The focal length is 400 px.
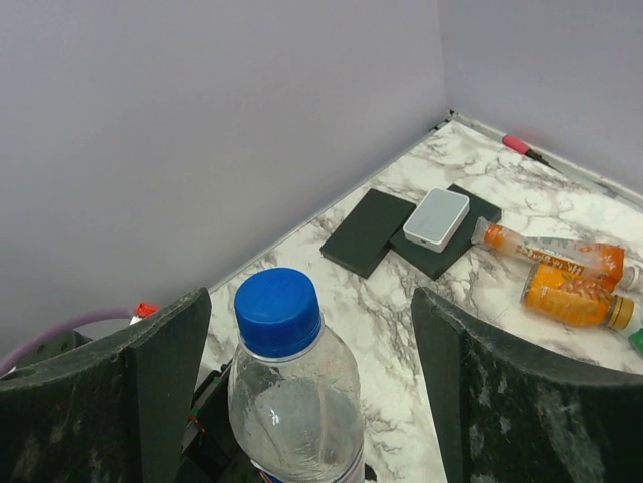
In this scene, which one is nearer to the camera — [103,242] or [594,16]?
[594,16]

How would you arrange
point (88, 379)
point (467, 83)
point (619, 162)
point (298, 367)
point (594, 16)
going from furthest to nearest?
point (467, 83), point (619, 162), point (594, 16), point (298, 367), point (88, 379)

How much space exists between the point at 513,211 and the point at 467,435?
627mm

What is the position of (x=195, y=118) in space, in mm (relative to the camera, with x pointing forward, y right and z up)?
(597, -197, 192)

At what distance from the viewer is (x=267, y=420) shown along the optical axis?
0.551 ft

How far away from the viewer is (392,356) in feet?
1.86

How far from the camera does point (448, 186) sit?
72.2cm

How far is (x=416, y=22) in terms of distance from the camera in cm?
70.3

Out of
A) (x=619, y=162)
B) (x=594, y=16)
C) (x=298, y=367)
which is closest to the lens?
(x=298, y=367)

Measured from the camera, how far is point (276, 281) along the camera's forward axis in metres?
0.15

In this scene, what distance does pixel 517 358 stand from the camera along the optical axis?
0.257ft

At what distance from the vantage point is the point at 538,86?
0.64 metres

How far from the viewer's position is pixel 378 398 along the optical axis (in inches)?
21.17

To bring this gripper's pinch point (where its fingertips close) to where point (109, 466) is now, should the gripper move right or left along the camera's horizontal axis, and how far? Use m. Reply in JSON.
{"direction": "left", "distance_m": 0.038}

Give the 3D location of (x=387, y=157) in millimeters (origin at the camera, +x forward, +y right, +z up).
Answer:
(859, 137, 189)

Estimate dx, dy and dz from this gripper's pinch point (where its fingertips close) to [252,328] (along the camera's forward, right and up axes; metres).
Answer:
(-0.013, -0.019, -0.010)

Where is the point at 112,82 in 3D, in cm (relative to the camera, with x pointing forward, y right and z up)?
(51.2, -28.0, 21.3)

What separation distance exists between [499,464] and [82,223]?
0.67 meters

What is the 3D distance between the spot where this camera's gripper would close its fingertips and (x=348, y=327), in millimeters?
482

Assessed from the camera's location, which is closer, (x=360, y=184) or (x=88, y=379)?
(x=88, y=379)

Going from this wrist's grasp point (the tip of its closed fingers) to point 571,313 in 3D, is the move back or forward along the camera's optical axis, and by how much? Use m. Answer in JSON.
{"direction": "forward", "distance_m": 0.339}

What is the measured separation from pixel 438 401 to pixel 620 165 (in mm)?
669

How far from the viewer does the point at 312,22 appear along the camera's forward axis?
1.989ft

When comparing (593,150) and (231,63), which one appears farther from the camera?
(593,150)

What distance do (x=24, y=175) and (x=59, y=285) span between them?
0.20 meters

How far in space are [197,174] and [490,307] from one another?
0.50m

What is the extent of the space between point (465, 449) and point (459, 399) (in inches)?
0.43
